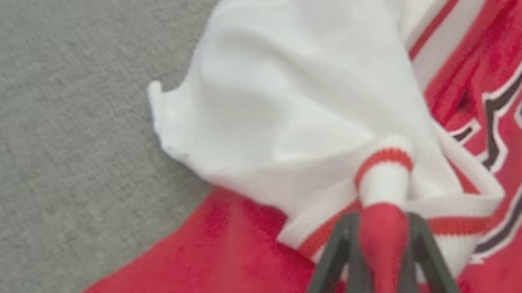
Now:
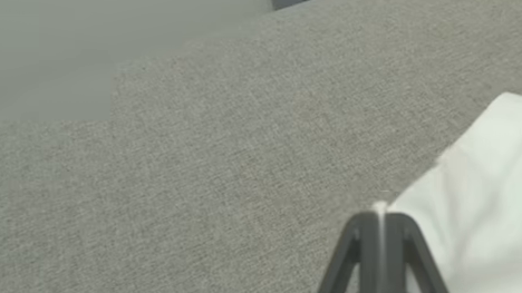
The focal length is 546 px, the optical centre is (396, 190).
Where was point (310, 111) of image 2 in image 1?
out of view
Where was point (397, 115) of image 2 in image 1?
[52, 51]
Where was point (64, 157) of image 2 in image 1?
out of view
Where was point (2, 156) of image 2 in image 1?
out of view
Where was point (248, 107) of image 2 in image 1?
out of view
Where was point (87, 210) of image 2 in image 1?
out of view
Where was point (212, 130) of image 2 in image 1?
out of view
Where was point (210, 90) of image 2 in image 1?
out of view
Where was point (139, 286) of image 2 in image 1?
out of view
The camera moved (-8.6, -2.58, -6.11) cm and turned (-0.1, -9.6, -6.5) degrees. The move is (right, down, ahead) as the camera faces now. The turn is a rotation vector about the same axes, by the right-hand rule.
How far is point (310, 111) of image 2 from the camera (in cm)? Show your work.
Same point in image 1: out of view, so can't triangulate
Depth ≈ 28.3 cm
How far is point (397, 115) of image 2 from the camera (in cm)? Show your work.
Same point in image 1: (52, 51)
Lens distortion: too large to triangulate
Depth ≈ 27.7 cm
